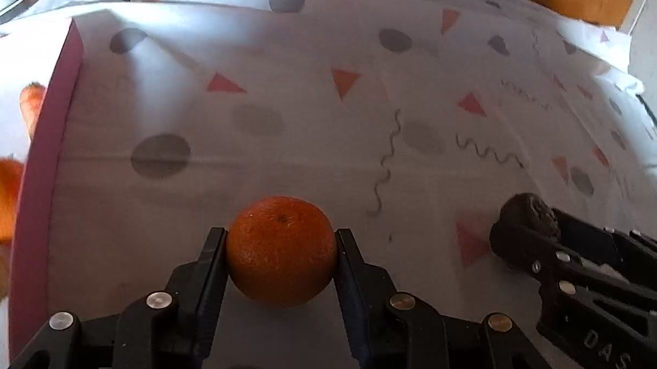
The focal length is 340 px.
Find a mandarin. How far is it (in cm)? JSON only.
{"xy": [280, 251], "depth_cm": 9.7}
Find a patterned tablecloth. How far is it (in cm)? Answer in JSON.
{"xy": [309, 107], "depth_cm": 19.8}
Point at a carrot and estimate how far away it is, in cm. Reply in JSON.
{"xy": [32, 102], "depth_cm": 15.1}
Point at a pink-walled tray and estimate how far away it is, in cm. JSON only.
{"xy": [34, 204], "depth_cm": 11.3}
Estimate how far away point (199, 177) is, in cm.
15.5
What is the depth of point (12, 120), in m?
0.164
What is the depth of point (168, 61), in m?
0.211
